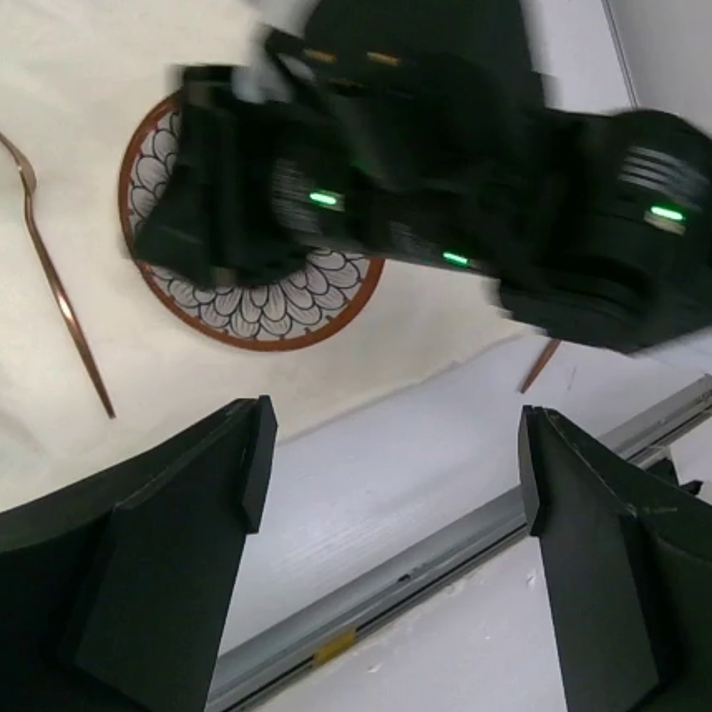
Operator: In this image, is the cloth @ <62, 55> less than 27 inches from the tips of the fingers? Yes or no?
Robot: yes
